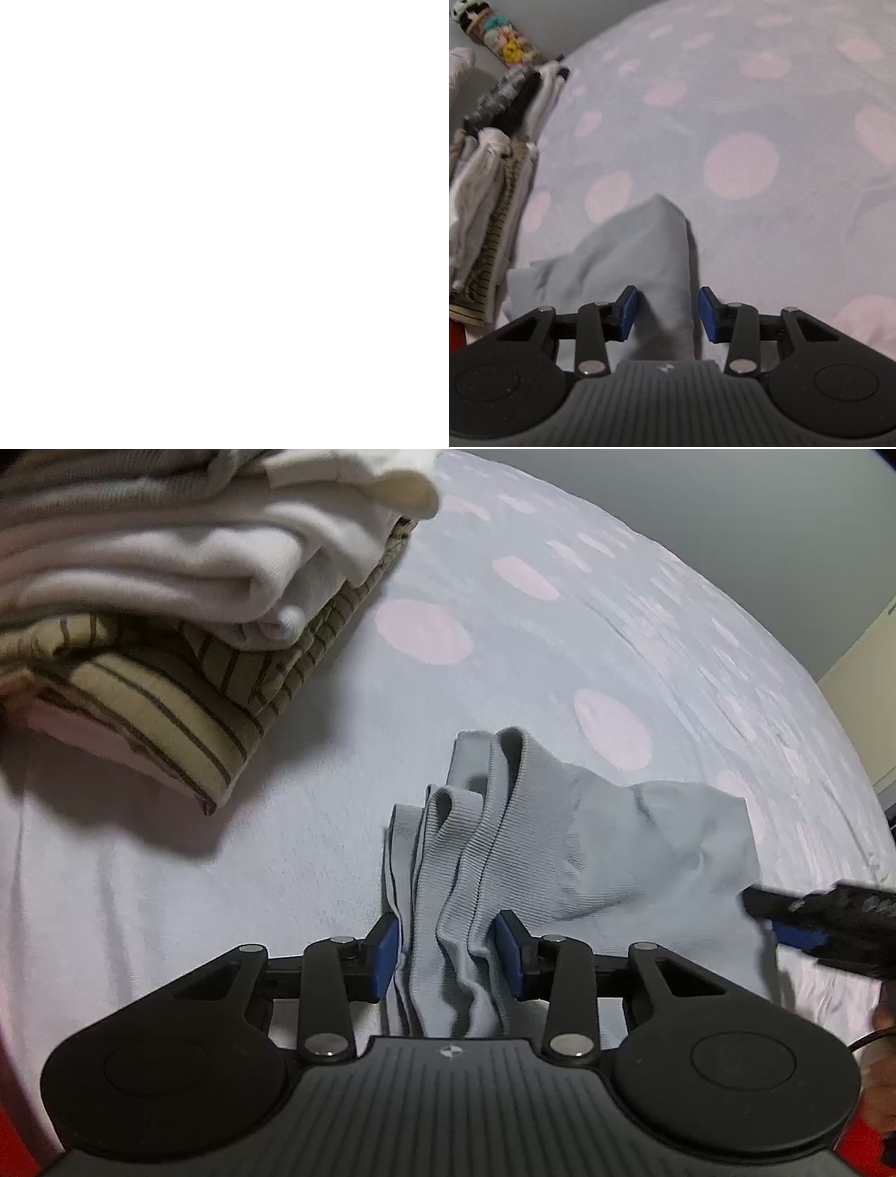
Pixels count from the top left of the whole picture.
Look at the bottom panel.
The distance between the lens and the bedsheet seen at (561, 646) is 0.314 m.
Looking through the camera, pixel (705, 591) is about 0.752 m away.
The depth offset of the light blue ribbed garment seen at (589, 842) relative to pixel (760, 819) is -0.126 m.
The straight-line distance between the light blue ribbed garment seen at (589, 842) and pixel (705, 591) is 0.970 m.
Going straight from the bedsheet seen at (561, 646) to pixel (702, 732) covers 0.163 m.
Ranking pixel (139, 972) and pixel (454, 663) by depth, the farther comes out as pixel (454, 663).
